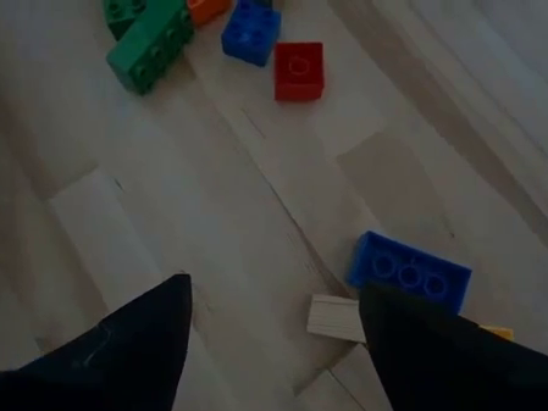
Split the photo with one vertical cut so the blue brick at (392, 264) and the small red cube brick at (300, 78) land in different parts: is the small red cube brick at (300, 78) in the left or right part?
left
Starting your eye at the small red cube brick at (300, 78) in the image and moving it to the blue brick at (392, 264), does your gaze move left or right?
right
